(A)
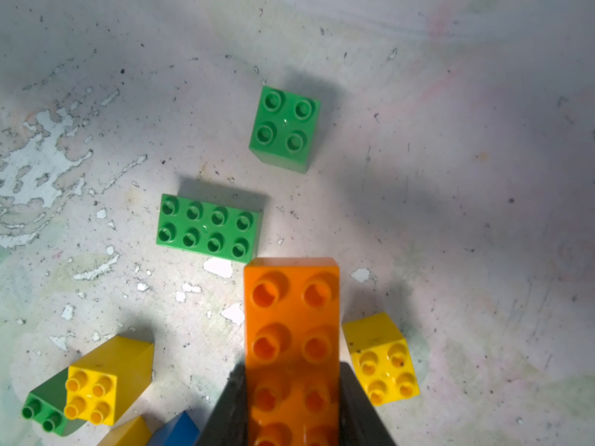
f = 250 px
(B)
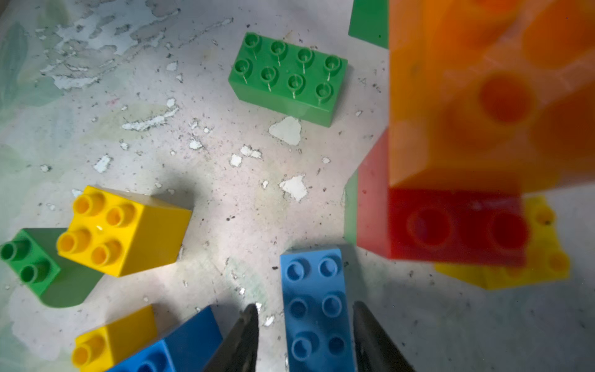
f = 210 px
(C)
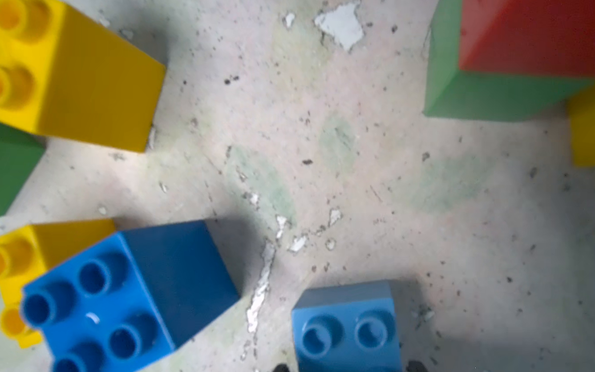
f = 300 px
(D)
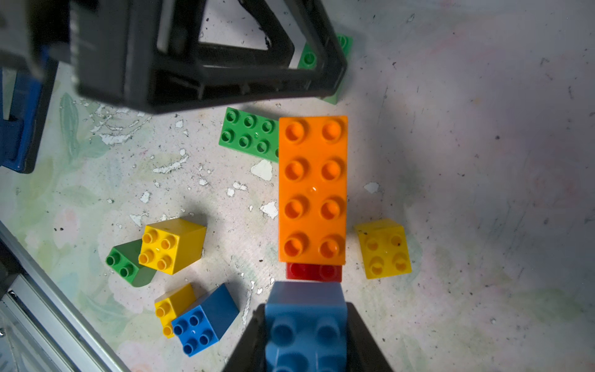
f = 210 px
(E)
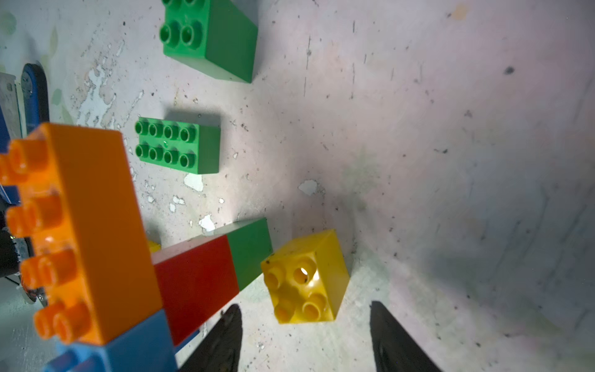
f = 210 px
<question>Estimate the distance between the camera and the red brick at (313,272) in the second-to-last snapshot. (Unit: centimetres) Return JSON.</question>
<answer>{"estimate_cm": 10.7}</answer>
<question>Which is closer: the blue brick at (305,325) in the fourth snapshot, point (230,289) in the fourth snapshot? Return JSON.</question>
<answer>{"estimate": "blue brick at (305,325) in the fourth snapshot"}</answer>
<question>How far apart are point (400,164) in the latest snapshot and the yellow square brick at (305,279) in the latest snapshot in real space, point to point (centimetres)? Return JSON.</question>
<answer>{"estimate_cm": 7.5}</answer>
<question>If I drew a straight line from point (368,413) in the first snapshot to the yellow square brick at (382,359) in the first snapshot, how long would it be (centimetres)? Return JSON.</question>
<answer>{"estimate_cm": 8.0}</answer>
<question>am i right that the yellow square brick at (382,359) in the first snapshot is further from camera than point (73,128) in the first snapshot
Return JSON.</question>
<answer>{"estimate": false}</answer>
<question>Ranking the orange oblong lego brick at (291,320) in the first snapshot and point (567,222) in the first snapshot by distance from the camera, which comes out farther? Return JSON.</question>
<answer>{"estimate": "point (567,222) in the first snapshot"}</answer>
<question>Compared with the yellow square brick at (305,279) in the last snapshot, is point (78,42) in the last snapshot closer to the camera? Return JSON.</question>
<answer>{"estimate": false}</answer>
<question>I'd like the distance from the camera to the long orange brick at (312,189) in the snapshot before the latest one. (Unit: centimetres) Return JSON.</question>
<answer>{"estimate_cm": 9.4}</answer>
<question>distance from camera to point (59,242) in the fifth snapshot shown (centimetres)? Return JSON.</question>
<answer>{"estimate_cm": 6.3}</answer>
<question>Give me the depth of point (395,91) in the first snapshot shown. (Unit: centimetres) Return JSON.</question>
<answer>{"estimate_cm": 17.3}</answer>
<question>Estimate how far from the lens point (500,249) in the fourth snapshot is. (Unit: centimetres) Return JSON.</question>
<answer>{"estimate_cm": 17.7}</answer>
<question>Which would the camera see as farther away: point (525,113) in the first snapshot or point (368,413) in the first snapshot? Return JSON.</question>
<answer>{"estimate": "point (525,113) in the first snapshot"}</answer>
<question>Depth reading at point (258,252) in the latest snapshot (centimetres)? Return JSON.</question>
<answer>{"estimate_cm": 13.7}</answer>
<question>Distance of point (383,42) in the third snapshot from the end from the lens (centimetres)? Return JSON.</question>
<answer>{"estimate_cm": 10.6}</answer>
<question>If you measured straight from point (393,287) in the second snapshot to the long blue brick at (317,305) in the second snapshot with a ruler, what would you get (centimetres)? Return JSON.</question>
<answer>{"estimate_cm": 4.9}</answer>
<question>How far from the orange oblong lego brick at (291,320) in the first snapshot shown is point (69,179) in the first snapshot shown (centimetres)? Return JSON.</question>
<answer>{"estimate_cm": 20.7}</answer>
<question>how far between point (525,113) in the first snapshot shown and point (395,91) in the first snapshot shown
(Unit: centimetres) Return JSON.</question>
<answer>{"estimate_cm": 8.4}</answer>
